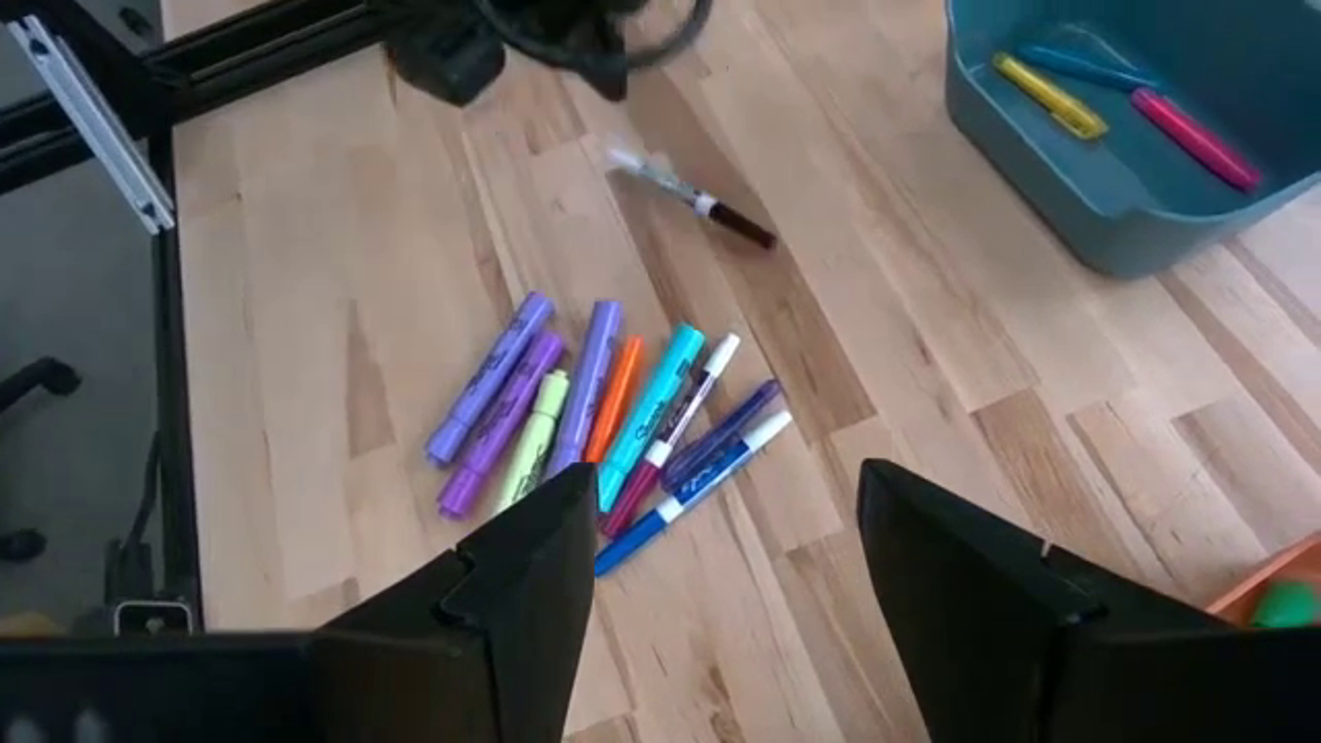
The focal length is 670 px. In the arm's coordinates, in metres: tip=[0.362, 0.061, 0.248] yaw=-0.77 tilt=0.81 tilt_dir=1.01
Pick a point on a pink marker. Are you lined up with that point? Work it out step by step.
Pink marker: at (1194, 137)
Going straight down, the gripper lands at: (801, 615)
Gap right in the picture ≈ 0.252 m
Gap up in the picture ≈ 0.266 m
Picture right, in the arm's axes = (cos(yaw), sin(yaw)) = (cos(-0.77), sin(-0.77)) = (0.718, -0.696)
Picture up, in the arm's axes = (-sin(yaw), cos(yaw)) = (0.696, 0.718)
Move = gap right · picture right + gap up · picture up = 0.252 · (0.718, -0.696) + 0.266 · (0.696, 0.718) = (0.366, 0.016) m
Target = tip + move = (0.362, 0.061) + (0.366, 0.016) = (0.728, 0.077) m
Distance to move = √(0.366² + 0.016²) = 0.366 m
Lined up (within 0.02 m)? 0.366 ≥ 0.02, so no
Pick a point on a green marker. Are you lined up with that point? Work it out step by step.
Green marker: at (539, 430)
Going straight down, the gripper lands at: (801, 615)
Gap right in the picture ≈ -0.141 m
Gap up in the picture ≈ 0.100 m
Picture right, in the arm's axes = (cos(yaw), sin(yaw)) = (cos(-0.77), sin(-0.77)) = (0.718, -0.696)
Picture up, in the arm's axes = (-sin(yaw), cos(yaw)) = (0.696, 0.718)
Move = gap right · picture right + gap up · picture up = -0.141 · (0.718, -0.696) + 0.100 · (0.696, 0.718) = (-0.032, 0.170) m
Target = tip + move = (0.362, 0.061) + (-0.032, 0.170) = (0.330, 0.231) m
Distance to move = √((-0.032)² + 0.170²) = 0.173 m
Lined up (within 0.02 m)? 0.173 ≥ 0.02, so no
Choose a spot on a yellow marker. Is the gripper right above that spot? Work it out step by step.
Yellow marker: at (1070, 112)
Going straight down, the gripper lands at: (801, 615)
Gap right in the picture ≈ 0.188 m
Gap up in the picture ≈ 0.294 m
Picture right, in the arm's axes = (cos(yaw), sin(yaw)) = (cos(-0.77), sin(-0.77)) = (0.718, -0.696)
Picture up, in the arm's axes = (-sin(yaw), cos(yaw)) = (0.696, 0.718)
Move = gap right · picture right + gap up · picture up = 0.188 · (0.718, -0.696) + 0.294 · (0.696, 0.718) = (0.340, 0.080) m
Target = tip + move = (0.362, 0.061) + (0.340, 0.080) = (0.702, 0.141) m
Distance to move = √(0.340² + 0.080²) = 0.349 m
Lined up (within 0.02 m)? 0.349 ≥ 0.02, so no
